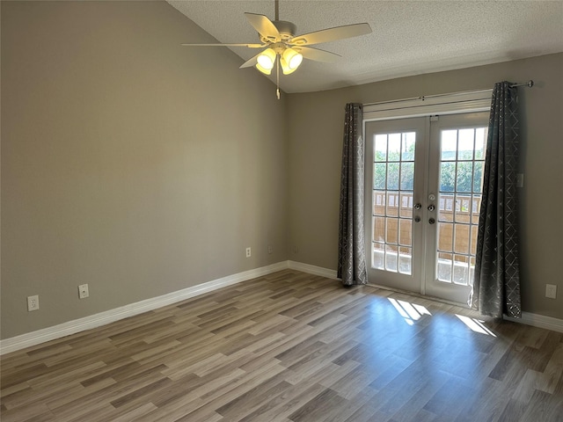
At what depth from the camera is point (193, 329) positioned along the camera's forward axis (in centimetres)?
355

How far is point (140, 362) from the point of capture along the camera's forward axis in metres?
2.95

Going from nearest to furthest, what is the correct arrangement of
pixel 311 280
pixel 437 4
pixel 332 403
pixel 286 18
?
1. pixel 332 403
2. pixel 437 4
3. pixel 286 18
4. pixel 311 280

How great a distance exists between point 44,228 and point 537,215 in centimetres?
455

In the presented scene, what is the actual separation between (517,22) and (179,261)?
4.04 m

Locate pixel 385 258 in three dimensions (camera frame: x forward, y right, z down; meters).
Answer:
(4.75, 1.36, 0.61)

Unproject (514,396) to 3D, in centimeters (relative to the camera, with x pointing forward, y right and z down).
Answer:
(247, 158, 125)

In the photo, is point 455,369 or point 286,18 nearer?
point 455,369

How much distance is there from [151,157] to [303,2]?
7.15 feet

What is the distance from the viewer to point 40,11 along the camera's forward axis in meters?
3.09

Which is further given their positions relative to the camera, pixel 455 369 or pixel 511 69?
pixel 511 69

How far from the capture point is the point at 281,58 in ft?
8.40

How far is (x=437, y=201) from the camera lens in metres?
4.19

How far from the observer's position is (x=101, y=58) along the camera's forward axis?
3.49m

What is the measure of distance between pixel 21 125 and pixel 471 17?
3909 millimetres

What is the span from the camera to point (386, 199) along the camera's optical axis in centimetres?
465

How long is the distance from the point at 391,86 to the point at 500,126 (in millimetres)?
1405

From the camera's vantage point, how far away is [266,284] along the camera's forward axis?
4.90 meters

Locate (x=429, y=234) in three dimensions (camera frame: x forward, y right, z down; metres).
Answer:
(4.29, 1.74, 0.27)

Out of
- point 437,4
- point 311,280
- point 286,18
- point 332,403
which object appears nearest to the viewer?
point 332,403

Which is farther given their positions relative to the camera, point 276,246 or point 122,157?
point 276,246

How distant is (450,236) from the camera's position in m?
4.14

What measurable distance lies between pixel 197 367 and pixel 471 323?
2663mm
